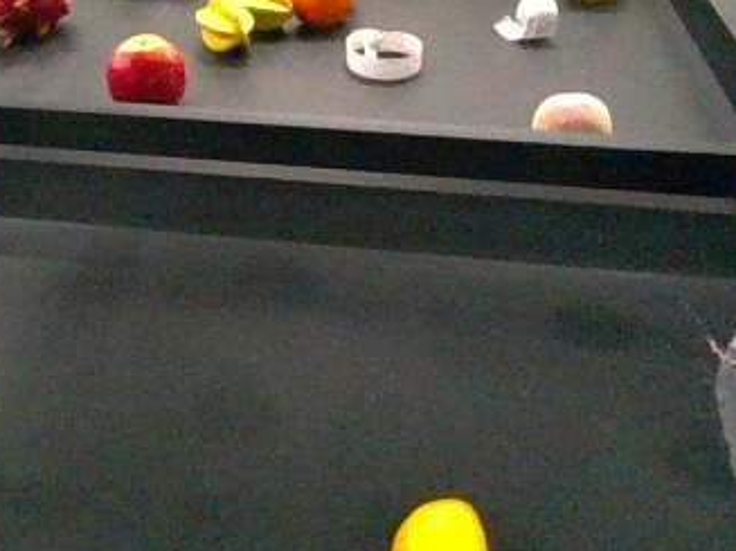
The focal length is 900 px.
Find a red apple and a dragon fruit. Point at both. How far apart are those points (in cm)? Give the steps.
Red apple: at (145, 68), depth ≈ 106.2 cm
Dragon fruit: at (23, 1), depth ≈ 124.7 cm
Difference in the image plane ≈ 22.3 cm
Depth difference = 124.7 - 106.2 = 18.5 cm
Total distance = √(difference in the image plane² + depth difference²) = √(22.3² + 18.5²) = 29.0 cm
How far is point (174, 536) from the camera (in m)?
0.580
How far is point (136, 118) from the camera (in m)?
0.953
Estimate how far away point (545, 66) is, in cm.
118.8
